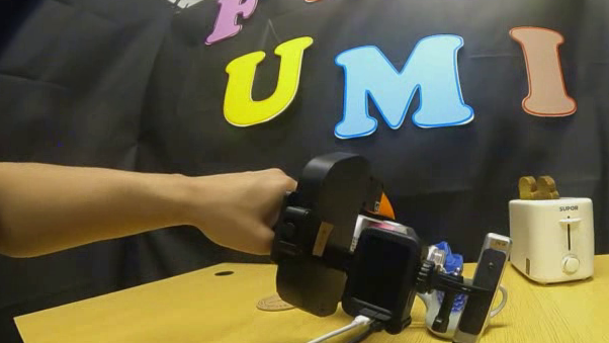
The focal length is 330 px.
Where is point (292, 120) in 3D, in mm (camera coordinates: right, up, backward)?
(-39, 160, -912)

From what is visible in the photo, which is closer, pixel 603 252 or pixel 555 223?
pixel 555 223

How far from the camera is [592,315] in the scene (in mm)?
241

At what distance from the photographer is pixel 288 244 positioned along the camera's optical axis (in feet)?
0.75

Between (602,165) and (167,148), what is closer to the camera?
(602,165)

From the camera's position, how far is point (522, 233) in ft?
1.59

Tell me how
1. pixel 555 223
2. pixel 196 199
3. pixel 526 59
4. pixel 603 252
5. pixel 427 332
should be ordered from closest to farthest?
pixel 196 199, pixel 427 332, pixel 555 223, pixel 603 252, pixel 526 59

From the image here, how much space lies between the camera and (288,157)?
0.90 metres

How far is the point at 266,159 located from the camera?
93.5 cm

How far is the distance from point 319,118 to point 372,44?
0.28 meters

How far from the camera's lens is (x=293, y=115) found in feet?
3.00

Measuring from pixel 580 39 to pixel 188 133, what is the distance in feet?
4.04

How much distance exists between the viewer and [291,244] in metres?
0.23

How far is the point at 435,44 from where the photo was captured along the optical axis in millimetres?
769

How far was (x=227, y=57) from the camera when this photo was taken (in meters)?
1.08

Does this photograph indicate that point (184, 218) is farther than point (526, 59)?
No

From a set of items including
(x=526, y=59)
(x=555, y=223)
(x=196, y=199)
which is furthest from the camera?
(x=526, y=59)

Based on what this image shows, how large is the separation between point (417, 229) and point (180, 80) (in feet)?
3.43

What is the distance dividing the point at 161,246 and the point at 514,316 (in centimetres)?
105.6

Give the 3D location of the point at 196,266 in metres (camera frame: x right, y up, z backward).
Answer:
(-0.383, -0.325, -1.011)

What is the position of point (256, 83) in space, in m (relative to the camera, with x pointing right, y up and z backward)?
(-0.169, 0.309, -0.988)

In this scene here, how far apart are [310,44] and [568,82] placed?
743 mm

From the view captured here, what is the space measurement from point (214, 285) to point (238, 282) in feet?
0.20
